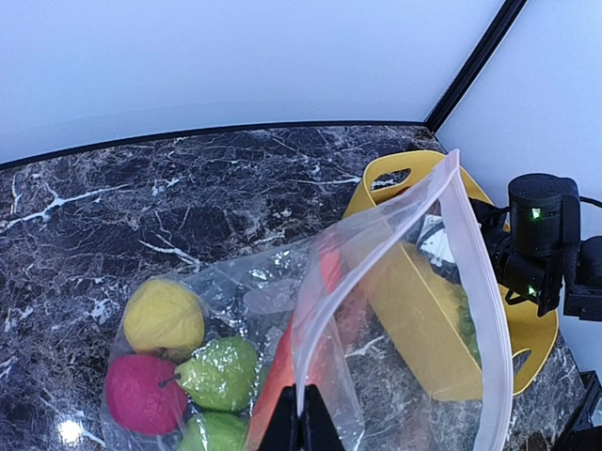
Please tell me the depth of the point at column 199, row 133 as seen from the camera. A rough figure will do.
19 in
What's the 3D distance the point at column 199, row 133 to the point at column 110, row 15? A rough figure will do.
9 in
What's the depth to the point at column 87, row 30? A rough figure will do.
11 in
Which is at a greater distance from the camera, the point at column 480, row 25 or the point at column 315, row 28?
The point at column 480, row 25
